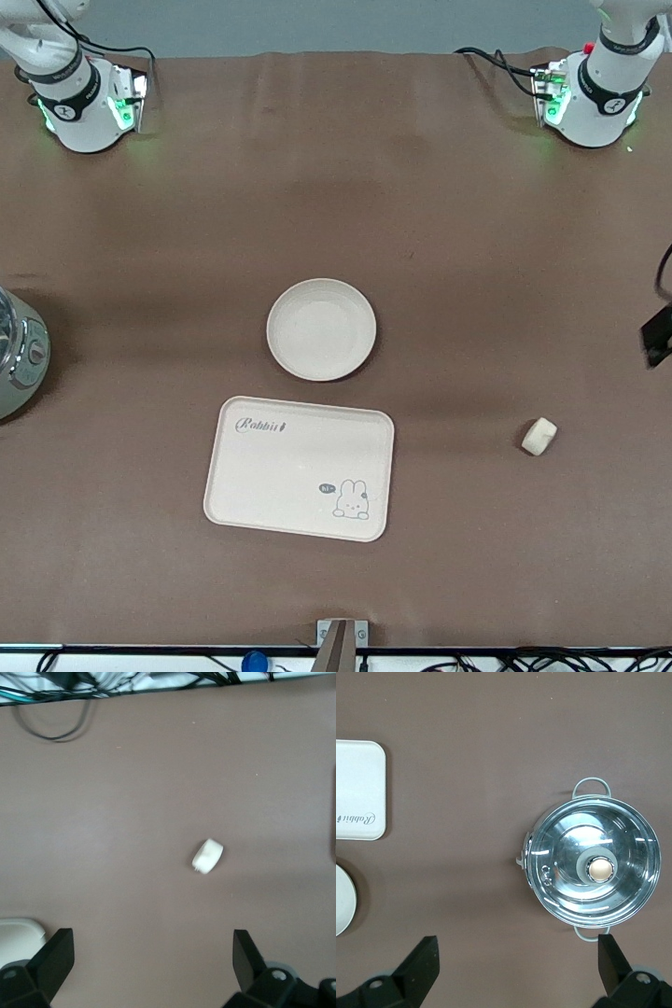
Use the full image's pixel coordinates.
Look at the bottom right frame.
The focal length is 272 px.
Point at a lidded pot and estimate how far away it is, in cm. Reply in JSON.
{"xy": [594, 869], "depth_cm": 43.9}
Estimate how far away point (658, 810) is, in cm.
61.5
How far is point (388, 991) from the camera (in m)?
0.10
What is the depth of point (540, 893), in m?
0.50
